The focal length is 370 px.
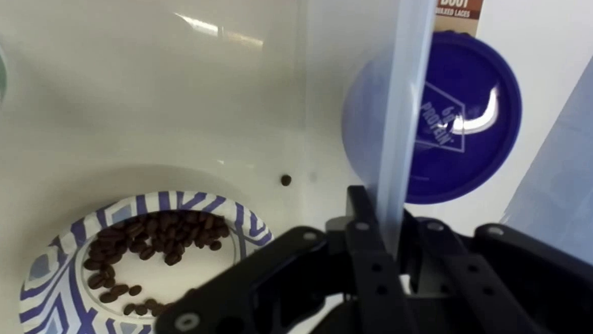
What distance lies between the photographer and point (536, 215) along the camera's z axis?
38.8cm

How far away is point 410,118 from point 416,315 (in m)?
0.06

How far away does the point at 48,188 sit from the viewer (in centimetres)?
21.1

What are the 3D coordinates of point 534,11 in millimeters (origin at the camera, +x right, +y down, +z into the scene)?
(188, -123, 294)

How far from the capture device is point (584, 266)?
0.11 meters

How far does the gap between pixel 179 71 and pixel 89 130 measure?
58 mm

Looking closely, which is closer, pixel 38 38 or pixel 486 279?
pixel 486 279

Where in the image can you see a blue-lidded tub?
[470, 126]

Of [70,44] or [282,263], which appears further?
[70,44]

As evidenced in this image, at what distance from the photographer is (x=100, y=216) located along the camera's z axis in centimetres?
17.9

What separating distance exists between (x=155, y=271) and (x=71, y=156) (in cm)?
8.8

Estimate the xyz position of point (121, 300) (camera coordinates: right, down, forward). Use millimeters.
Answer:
(-112, 85, 238)

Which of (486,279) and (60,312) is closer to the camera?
(486,279)

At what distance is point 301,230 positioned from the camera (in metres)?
0.12

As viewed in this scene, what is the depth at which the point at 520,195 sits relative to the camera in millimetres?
395

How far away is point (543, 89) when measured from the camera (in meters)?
0.34

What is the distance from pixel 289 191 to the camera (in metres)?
0.28

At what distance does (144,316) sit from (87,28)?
18.0 cm
